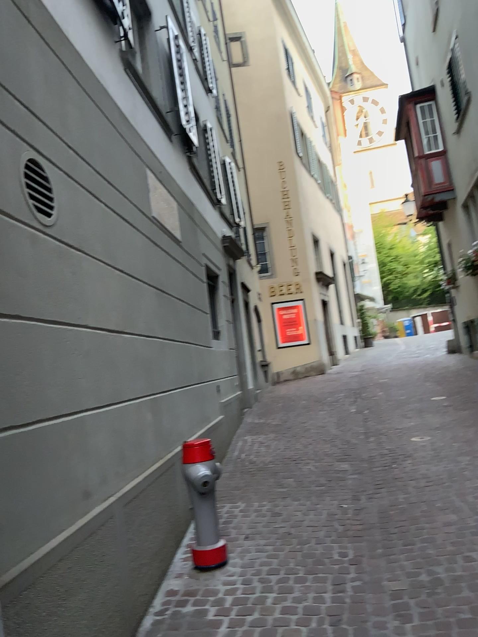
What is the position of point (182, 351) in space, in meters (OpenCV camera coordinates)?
(-0.53, 0.31, 4.87)

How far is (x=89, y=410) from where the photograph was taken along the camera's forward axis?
2584 millimetres

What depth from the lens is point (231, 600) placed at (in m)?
2.87

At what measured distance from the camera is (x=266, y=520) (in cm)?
396

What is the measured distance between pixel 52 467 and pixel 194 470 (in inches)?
50.8

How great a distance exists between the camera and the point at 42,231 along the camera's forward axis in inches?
94.9

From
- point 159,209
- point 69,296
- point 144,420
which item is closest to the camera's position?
point 69,296

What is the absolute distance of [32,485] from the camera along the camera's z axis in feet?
6.44

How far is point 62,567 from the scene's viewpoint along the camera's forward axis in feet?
6.62

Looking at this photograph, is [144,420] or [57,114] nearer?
[57,114]

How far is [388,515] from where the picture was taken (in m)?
3.80

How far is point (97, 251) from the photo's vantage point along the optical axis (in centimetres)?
308

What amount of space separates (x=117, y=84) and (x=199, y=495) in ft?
10.1

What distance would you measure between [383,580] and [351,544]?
1.63 feet

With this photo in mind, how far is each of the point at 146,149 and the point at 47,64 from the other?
190 cm

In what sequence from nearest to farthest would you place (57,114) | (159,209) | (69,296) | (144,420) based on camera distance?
1. (69,296)
2. (57,114)
3. (144,420)
4. (159,209)

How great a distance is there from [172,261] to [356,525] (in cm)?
273

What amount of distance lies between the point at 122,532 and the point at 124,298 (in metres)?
1.43

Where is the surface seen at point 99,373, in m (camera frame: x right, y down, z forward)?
(-0.74, 0.30, 2.80)

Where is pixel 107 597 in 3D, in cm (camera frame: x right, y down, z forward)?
(-60, 126, 239)

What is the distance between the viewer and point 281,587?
2930 millimetres

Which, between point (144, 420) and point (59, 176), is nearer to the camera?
point (59, 176)
